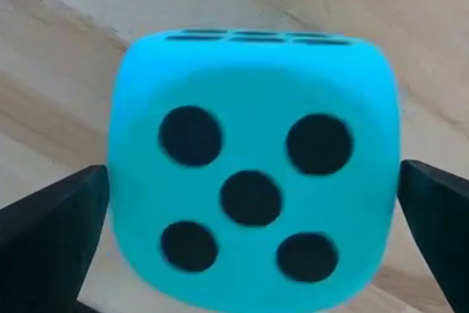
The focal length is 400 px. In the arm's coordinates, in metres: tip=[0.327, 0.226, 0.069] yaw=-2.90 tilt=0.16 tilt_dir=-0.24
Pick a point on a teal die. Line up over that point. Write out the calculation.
Teal die: at (252, 187)
Where the gripper would land: (264, 186)
Gap right in the picture ≈ -0.003 m
Gap up in the picture ≈ 0.000 m
Picture right, in the arm's axes = (cos(yaw), sin(yaw)) = (cos(-2.90), sin(-2.90)) = (-0.971, -0.239)
Picture up, in the arm's axes = (-sin(yaw), cos(yaw)) = (0.239, -0.971)
Move = gap right · picture right + gap up · picture up = -0.003 · (-0.971, -0.239) + 0.000 · (0.239, -0.971) = (0.003, 0.001) m
Target = tip + move = (0.327, 0.226) + (0.003, 0.001) = (0.330, 0.227) m
Length of the move = √(0.003² + 0.001²) = 0.003 m
Already lined up (within 0.02 m)? 0.003 < 0.02, so yes
